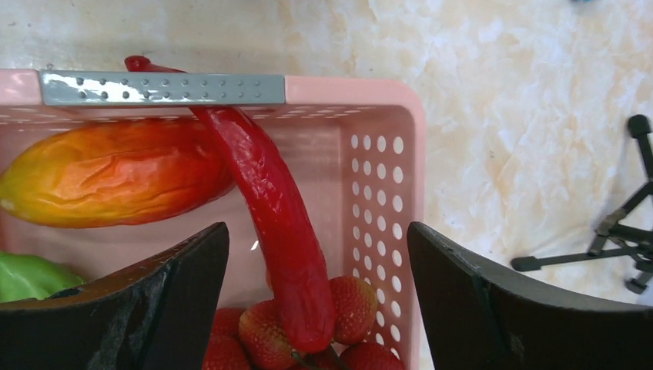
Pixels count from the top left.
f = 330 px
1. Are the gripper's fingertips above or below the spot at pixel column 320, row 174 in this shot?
The gripper's fingertips appear below the spot at pixel column 320, row 174 in the shot.
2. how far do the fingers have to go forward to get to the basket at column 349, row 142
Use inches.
Roughly 3.2 in.
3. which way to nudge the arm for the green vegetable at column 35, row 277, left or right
Should be left.
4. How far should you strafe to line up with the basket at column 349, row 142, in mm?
Looks like 19 mm to the right.
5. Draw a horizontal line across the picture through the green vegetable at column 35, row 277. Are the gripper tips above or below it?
In the picture, the gripper tips are above the green vegetable at column 35, row 277.
